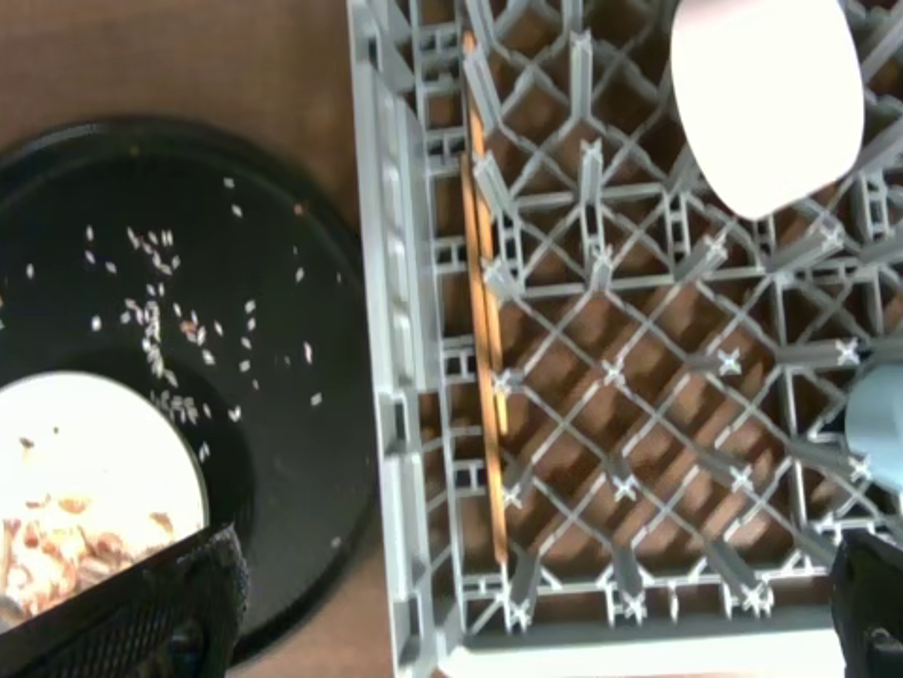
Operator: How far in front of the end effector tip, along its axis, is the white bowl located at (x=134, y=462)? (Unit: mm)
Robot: 244 mm or so.
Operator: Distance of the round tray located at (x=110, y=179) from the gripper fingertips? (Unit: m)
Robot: 0.442 m in a straight line.
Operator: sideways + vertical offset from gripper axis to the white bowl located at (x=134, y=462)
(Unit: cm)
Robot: The gripper should go 25.3 cm left and 16.1 cm down.
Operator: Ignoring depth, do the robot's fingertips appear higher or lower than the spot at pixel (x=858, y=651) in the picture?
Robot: The robot's fingertips are higher in the picture.
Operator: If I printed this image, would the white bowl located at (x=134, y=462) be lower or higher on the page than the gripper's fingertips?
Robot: In the image, the white bowl located at (x=134, y=462) appears higher than the gripper's fingertips.
